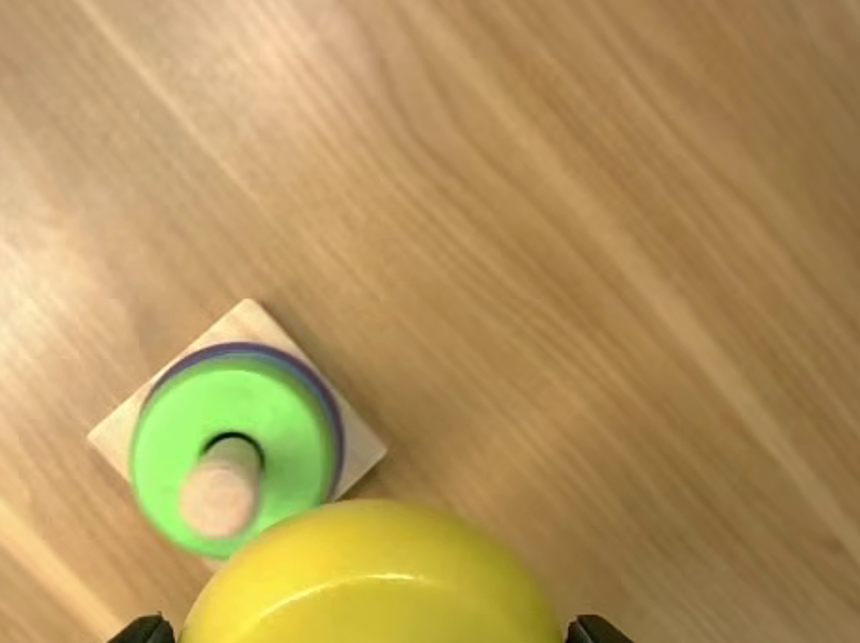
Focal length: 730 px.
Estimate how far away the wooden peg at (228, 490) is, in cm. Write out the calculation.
Physical size ~ 1.6 cm
Opposite edges: (194, 466), (257, 510)
Size in the image = sqrt((257 - 194)**2 + (510 - 466)**2) = 77 px
Depth = focal length * physical size / size in the image = 730 * 1.6 / 77 = 15.2 cm
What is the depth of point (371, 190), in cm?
31.4
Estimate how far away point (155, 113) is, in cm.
30.0
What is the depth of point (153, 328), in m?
0.300
